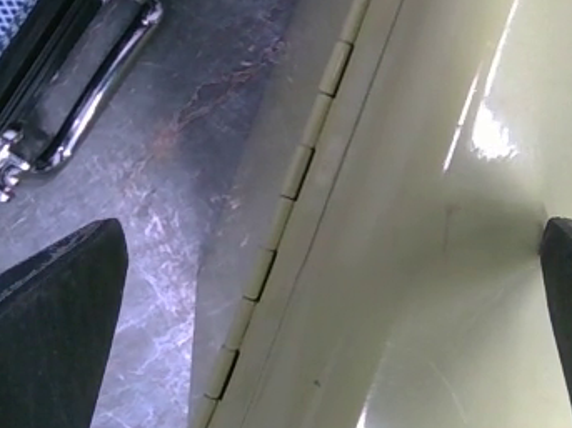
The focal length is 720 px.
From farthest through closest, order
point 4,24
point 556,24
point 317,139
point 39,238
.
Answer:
point 39,238, point 4,24, point 317,139, point 556,24

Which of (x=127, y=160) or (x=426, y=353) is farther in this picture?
(x=127, y=160)

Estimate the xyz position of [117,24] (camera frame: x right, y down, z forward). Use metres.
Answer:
(-0.072, -0.083, 0.312)

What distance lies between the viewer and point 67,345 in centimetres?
12.2

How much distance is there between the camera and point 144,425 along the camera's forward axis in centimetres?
35.8

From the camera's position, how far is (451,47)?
5.42 inches

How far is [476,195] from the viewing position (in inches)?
5.59

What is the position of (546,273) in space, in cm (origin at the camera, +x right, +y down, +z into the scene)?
(5.3, 1.2, 14.4)

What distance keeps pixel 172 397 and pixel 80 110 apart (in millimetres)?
142

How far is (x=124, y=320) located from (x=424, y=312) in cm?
22.7

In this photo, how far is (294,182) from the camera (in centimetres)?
16.4

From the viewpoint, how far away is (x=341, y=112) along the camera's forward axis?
156mm

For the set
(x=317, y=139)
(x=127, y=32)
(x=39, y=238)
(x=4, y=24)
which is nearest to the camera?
(x=317, y=139)

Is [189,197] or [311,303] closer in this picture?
[311,303]

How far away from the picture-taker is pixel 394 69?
0.145 meters

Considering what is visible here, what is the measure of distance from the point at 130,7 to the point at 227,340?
190 mm

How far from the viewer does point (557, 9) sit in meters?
0.137

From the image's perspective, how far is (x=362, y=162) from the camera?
14.7 centimetres

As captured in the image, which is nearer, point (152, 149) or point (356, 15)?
point (356, 15)

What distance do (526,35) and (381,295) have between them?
0.194 ft

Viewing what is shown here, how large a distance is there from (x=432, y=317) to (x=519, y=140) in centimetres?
4.0

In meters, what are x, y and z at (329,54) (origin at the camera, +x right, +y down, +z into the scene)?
(0.010, -0.036, 0.161)
